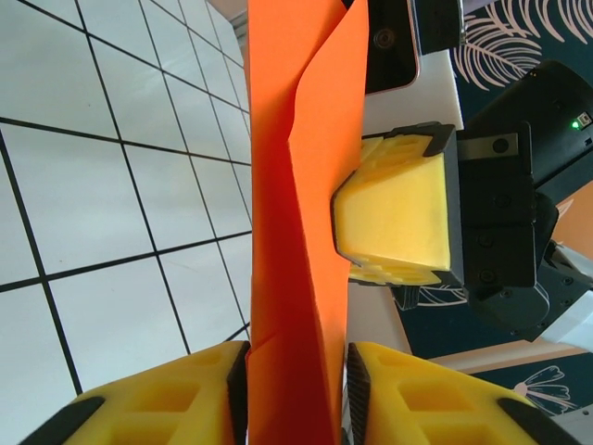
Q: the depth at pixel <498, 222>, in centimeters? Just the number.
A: 14.8
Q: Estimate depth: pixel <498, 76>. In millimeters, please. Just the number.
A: 645
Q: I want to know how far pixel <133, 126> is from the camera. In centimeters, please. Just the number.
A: 33.3
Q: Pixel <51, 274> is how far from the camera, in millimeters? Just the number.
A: 218
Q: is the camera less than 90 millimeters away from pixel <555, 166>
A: nope
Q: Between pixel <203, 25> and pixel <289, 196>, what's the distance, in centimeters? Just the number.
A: 59.4
